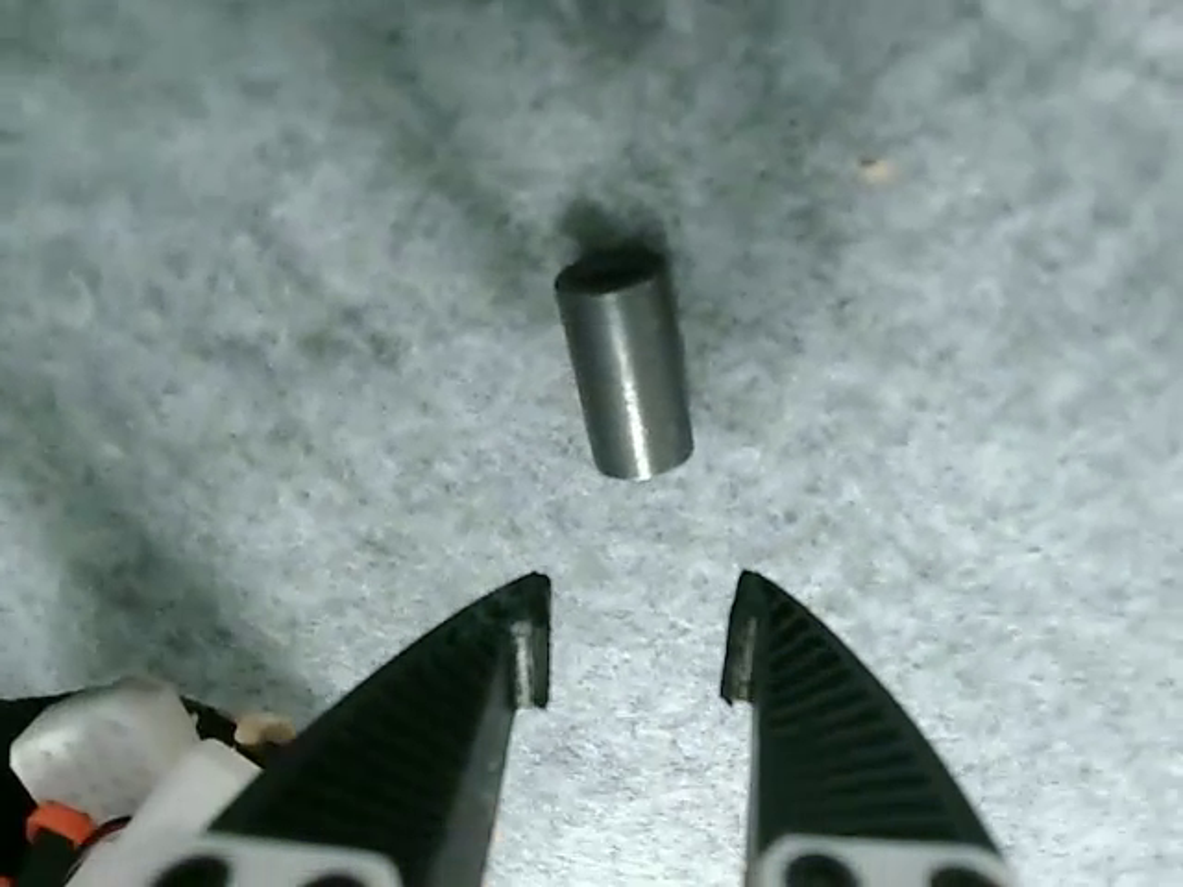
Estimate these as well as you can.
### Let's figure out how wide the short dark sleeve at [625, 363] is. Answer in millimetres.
Best guess: 18 millimetres.

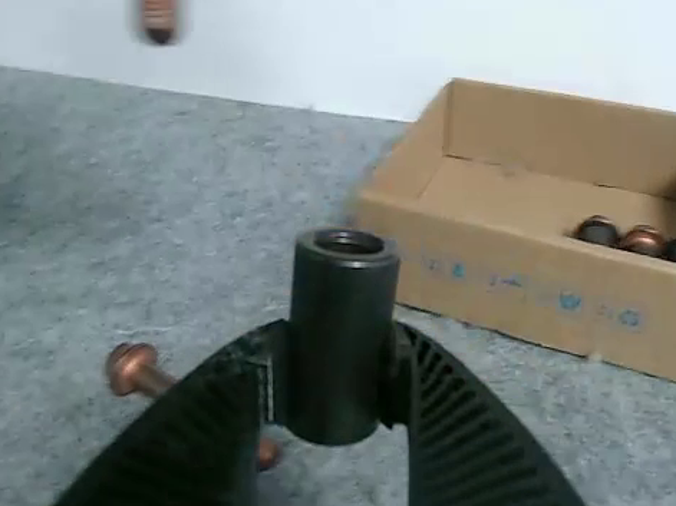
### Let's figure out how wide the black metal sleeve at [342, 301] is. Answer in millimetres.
Best guess: 18 millimetres.

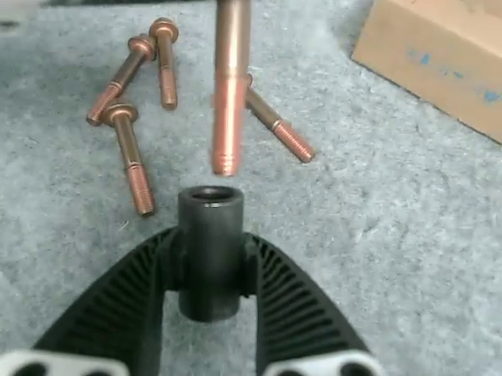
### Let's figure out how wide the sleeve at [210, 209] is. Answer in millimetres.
Best guess: 18 millimetres.

